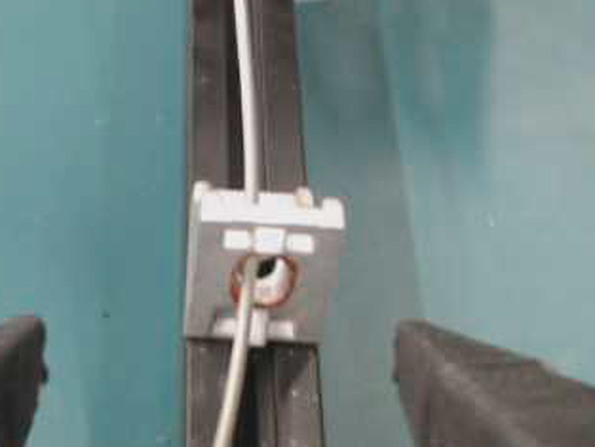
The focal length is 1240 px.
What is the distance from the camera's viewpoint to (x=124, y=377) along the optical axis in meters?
0.218

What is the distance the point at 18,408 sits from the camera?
14.0 centimetres

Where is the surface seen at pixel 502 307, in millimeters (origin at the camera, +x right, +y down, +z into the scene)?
(40, 16, 241)

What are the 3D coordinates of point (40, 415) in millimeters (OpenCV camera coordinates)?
(-44, 33, 210)

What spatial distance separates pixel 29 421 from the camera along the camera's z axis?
0.147 metres

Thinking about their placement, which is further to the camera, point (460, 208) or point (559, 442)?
point (460, 208)

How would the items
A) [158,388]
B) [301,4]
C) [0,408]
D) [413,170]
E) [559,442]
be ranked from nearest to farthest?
[559,442] → [0,408] → [158,388] → [413,170] → [301,4]

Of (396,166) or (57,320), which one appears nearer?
(57,320)

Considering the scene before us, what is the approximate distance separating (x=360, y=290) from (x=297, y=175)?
0.142 ft

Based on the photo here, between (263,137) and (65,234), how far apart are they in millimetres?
52

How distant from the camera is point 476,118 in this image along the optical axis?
0.275 m

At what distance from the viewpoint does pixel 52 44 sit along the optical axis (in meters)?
0.272

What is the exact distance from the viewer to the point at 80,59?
27.0 cm

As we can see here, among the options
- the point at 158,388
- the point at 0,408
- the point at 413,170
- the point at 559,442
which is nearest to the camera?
the point at 559,442

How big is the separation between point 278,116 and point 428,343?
0.081m

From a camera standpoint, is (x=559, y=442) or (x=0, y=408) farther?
(x=0, y=408)

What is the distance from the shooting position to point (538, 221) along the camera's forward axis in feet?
0.843

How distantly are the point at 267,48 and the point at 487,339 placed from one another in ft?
0.224

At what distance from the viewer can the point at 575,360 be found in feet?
0.769

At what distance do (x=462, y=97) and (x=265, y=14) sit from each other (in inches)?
2.60

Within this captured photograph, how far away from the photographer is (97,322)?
0.738 ft

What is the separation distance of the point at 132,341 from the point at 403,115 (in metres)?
0.086

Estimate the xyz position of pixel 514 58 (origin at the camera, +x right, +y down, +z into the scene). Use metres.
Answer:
(0.050, -0.038, 0.291)
